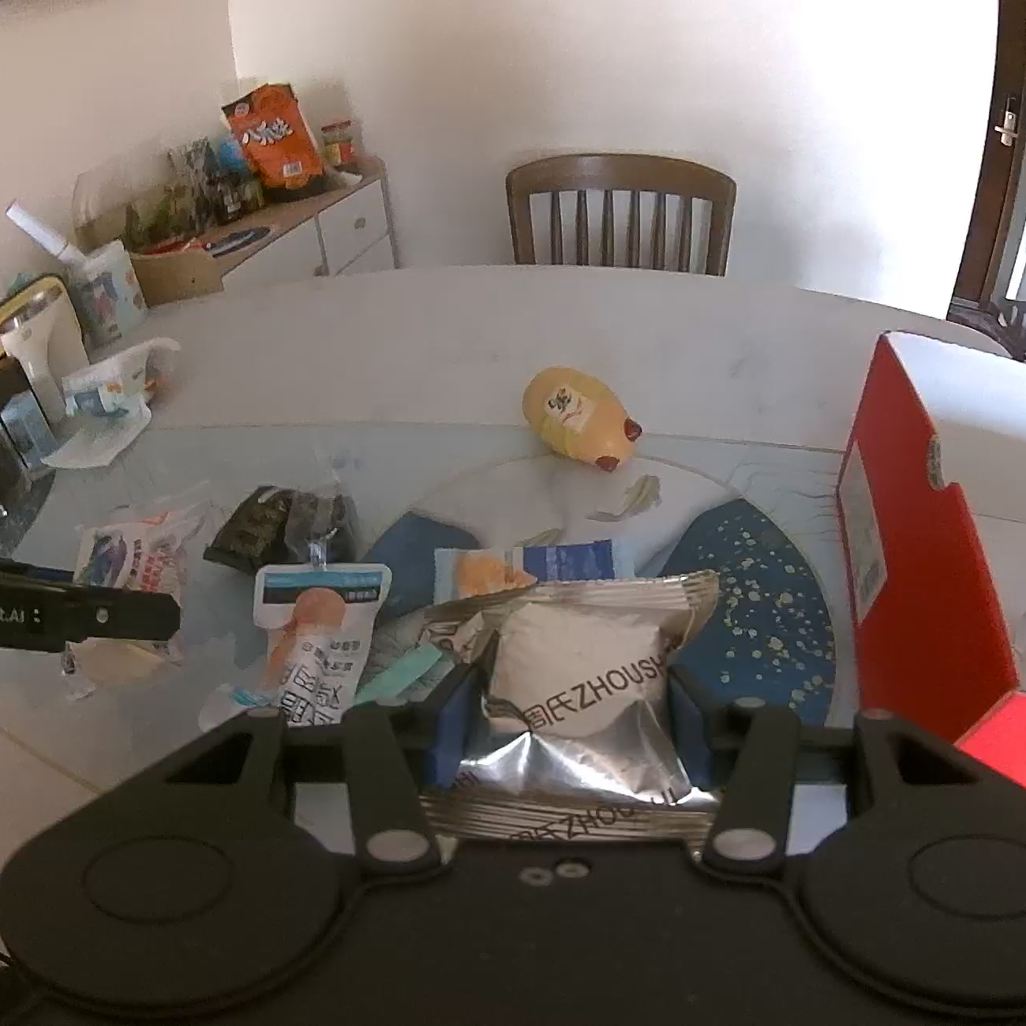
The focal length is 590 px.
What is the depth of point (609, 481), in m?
0.34
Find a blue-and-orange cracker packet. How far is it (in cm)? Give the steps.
Location: (524, 565)
Opposite edges: (435, 575), (632, 565)
Apparent span = √((632 − 435)² + (575 − 565)²) = 197 px
Physical span ≈ 9.9 cm
Distance from the camera = focal length × physical span / apparent span = 590 × 9.9 / 197 = 29.6 cm
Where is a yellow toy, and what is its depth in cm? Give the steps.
Location: (579, 423)
Opposite edges: (551, 449), (610, 390)
Apparent span = √((610 − 551)² + (449 − 390)²) = 83 px
Physical span ≈ 4.9 cm
Distance from the camera = focal length × physical span / apparent span = 590 × 4.9 / 83 = 34.8 cm
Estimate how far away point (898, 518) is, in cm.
22.6
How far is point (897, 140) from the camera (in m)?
0.85
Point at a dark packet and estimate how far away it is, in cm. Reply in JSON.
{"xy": [287, 526], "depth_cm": 27.4}
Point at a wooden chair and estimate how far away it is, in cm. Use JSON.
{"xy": [622, 173], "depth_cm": 99.6}
